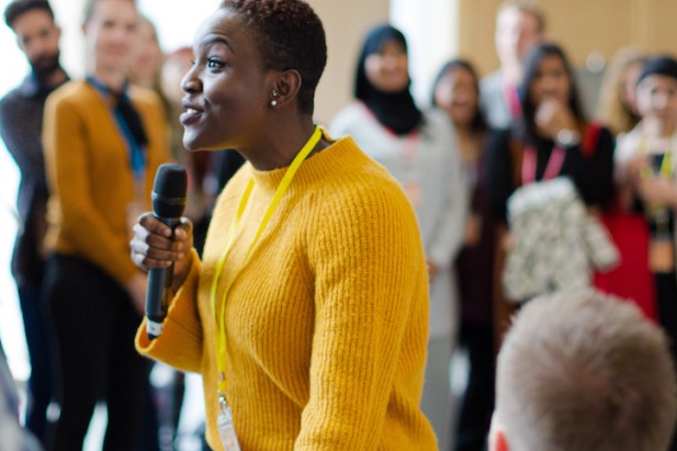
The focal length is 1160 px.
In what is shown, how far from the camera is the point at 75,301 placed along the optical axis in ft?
11.8

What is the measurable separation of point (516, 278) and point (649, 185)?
62cm

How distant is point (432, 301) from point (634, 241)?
826 millimetres

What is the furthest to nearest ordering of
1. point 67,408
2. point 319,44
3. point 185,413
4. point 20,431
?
point 185,413 > point 67,408 > point 319,44 > point 20,431

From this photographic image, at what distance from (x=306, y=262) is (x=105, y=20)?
7.31 ft

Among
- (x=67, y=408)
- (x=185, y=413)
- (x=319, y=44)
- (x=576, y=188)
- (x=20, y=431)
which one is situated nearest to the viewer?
(x=20, y=431)

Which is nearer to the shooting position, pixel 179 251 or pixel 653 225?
pixel 179 251

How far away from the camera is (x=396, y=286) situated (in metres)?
1.77

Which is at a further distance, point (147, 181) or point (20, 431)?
point (147, 181)

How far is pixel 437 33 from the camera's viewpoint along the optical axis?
29.5 ft

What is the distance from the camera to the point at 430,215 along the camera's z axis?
15.3ft

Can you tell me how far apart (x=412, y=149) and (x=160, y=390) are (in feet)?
6.58

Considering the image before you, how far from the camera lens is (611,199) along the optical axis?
4.56 meters

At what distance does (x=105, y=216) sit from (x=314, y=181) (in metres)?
1.98

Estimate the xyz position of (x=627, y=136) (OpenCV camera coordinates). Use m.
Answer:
(1.19, -0.37, 4.80)

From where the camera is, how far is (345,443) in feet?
5.53

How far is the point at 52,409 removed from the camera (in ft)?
18.5

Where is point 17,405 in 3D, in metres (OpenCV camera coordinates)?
(-0.30, 0.17, 1.10)

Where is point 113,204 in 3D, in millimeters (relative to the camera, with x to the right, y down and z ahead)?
(-727, -67, 3746)

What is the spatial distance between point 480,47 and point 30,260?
18.0ft

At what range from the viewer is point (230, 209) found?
2111 millimetres

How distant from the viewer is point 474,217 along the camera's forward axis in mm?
5003

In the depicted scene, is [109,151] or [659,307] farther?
[659,307]
